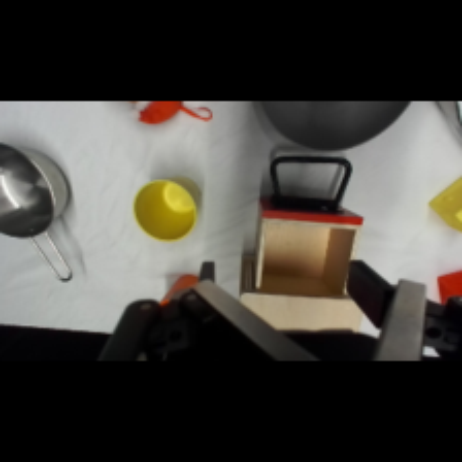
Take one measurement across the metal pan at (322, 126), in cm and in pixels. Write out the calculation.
Real size ≈ 12.6 cm
Edge pixels: (275, 125), (390, 125)
Apparent size = 390 − 275 = 115 px
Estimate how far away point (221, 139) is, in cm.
35.0
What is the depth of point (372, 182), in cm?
36.2
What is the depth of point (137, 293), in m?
0.457
